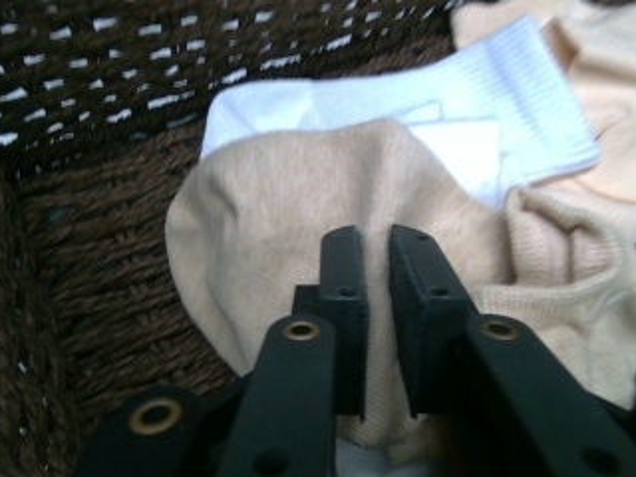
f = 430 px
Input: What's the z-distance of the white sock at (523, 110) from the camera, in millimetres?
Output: 171 millimetres
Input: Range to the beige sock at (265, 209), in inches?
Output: 4.4 inches
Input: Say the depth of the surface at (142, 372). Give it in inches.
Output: 5.7 inches
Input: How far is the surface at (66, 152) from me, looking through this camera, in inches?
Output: 6.9 inches
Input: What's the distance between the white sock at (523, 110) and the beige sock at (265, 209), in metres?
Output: 0.122 metres
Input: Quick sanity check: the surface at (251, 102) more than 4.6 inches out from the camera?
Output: yes
